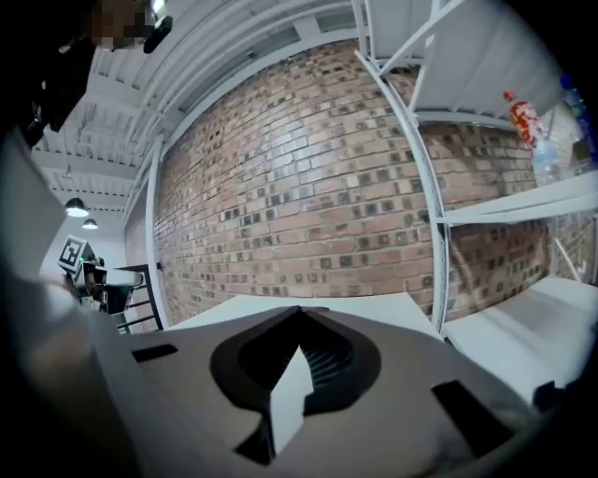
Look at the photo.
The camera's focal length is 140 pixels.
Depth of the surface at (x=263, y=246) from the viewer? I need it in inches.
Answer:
26.3
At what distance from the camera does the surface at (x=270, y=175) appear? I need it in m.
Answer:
0.650
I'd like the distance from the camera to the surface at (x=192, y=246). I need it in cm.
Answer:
92.8
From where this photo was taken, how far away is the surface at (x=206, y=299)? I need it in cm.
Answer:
87.6
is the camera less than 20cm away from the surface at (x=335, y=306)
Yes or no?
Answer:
No
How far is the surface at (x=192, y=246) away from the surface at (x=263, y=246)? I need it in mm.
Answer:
706
